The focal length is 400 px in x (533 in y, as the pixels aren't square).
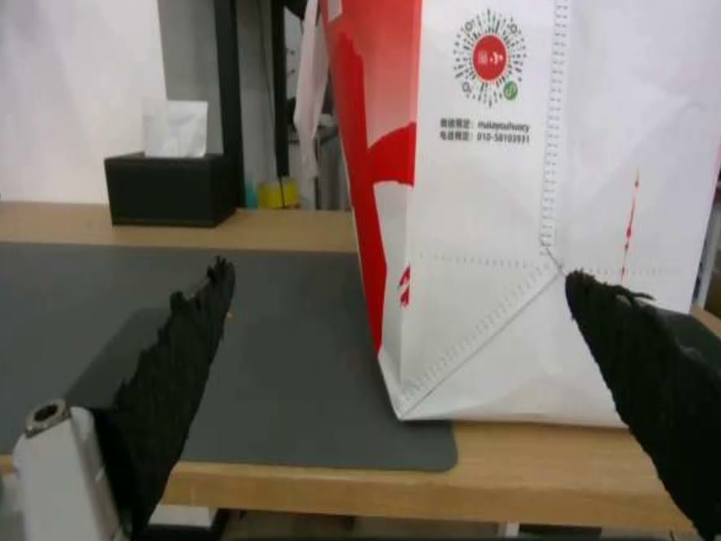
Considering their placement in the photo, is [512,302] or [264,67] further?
[264,67]

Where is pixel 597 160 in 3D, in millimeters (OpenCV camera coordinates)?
(154, -53, 252)

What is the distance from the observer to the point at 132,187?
29.02 inches

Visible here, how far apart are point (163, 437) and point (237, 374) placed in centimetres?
29.3

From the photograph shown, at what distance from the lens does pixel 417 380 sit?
0.953ft

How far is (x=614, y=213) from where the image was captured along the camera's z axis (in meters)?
0.26

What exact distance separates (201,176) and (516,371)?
24.73 inches

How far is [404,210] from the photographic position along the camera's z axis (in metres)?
0.27

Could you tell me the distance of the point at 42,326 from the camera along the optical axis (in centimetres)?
42.5

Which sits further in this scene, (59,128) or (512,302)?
(59,128)

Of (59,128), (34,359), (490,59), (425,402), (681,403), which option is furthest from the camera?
(59,128)

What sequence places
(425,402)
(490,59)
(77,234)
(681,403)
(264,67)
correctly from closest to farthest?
(681,403) < (490,59) < (425,402) < (77,234) < (264,67)

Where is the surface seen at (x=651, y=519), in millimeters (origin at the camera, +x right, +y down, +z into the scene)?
(198, 127, 262)

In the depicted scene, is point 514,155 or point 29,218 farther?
point 29,218

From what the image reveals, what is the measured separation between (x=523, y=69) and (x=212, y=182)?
61.6 centimetres

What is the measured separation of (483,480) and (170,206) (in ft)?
2.21

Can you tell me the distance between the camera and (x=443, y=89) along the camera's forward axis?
0.826ft

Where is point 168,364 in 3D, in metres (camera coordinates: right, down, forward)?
(-0.043, 0.016, 0.088)

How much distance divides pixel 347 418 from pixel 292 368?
0.08 m

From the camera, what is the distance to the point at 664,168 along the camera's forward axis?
25.3 cm

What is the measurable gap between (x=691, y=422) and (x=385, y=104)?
0.751 feet

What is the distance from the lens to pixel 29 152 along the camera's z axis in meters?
0.90

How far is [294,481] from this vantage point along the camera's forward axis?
0.28 meters
